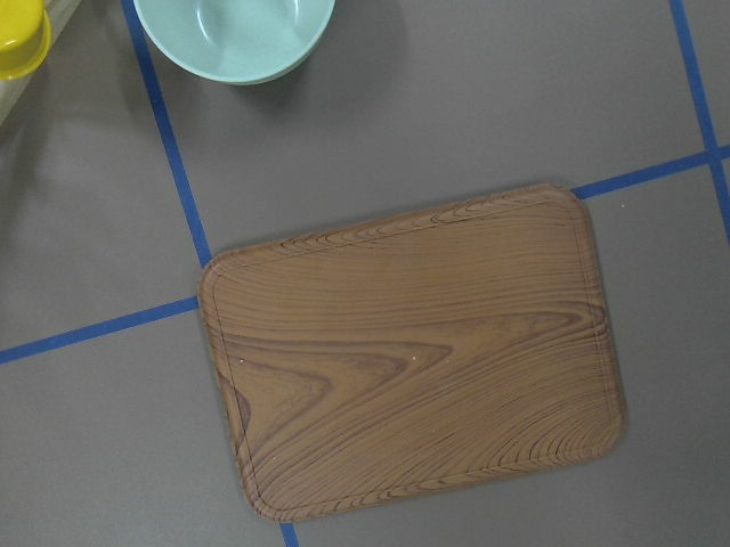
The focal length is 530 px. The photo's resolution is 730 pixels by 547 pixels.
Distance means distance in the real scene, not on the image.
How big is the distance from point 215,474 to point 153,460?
4.9cm

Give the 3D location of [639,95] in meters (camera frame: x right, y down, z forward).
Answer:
(0.210, -0.139, 0.406)

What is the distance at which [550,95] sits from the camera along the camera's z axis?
406mm

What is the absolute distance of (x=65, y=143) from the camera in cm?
40.5

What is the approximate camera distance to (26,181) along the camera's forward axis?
1.332 ft

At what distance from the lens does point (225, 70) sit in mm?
389

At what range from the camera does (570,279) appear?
1.308 feet

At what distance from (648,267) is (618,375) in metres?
0.09

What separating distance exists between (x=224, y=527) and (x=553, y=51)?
44.9 cm

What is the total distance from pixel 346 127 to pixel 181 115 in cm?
12.5

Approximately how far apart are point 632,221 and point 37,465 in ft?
1.65

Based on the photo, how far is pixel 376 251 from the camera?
39.6cm

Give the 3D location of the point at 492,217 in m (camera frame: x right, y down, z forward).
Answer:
(0.094, -0.045, 0.396)

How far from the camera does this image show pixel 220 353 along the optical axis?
0.40m

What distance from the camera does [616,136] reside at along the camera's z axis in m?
0.41

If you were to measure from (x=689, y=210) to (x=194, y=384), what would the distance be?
408 millimetres

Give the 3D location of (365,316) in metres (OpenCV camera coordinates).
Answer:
(0.000, 0.030, 0.397)

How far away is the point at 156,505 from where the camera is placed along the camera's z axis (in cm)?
41.7
